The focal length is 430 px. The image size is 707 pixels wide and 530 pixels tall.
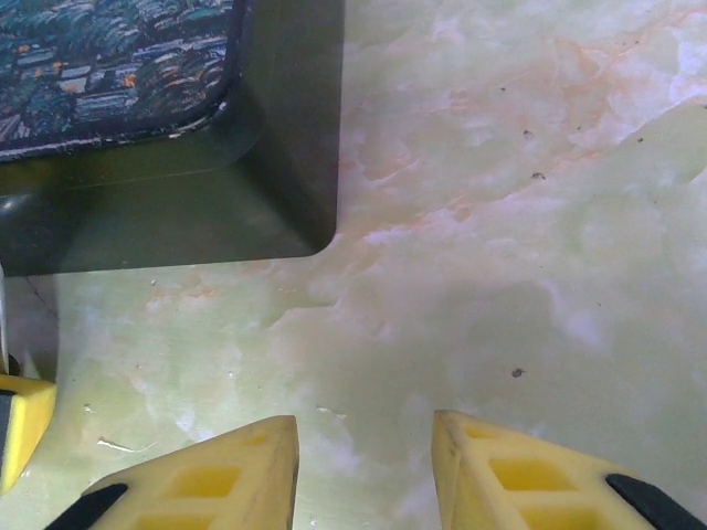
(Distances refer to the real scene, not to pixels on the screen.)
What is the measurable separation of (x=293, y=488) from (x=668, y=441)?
109 mm

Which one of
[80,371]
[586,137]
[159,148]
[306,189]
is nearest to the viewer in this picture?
[159,148]

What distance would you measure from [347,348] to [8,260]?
0.149m

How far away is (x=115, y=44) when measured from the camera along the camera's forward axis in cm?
10.3

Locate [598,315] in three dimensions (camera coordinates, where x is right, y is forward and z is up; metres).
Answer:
(0.078, 0.138, -0.016)

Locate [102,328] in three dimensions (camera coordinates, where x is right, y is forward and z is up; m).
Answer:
(-0.109, 0.182, -0.027)

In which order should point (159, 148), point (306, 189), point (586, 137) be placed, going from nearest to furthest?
point (159, 148)
point (306, 189)
point (586, 137)

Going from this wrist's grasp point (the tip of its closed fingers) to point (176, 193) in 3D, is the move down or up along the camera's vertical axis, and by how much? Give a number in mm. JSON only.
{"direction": "up", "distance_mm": 56}

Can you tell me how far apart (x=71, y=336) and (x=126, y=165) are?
0.405ft

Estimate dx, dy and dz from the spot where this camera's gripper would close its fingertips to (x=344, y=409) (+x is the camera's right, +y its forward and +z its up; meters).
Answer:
(-0.006, 0.055, -0.013)

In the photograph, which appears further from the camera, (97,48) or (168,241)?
(168,241)

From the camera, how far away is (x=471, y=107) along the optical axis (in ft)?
0.569

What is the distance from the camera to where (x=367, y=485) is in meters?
0.139

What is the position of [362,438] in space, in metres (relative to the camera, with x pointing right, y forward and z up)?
(0.002, 0.143, -0.058)

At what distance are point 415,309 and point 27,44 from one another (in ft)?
0.449

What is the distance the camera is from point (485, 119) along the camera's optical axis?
0.558 ft

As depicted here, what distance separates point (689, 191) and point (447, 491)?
0.133 meters

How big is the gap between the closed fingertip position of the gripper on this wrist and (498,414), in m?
0.062

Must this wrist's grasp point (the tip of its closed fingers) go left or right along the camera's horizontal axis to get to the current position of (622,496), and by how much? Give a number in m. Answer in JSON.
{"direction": "right", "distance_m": 0.034}

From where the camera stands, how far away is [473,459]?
69mm

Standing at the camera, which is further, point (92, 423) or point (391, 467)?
point (92, 423)

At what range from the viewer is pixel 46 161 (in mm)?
99

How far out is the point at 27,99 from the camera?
105 millimetres

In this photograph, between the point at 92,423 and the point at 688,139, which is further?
the point at 92,423

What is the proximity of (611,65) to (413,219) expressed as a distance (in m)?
0.097

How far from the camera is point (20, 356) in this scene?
18.8cm

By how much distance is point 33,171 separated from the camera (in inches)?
4.03
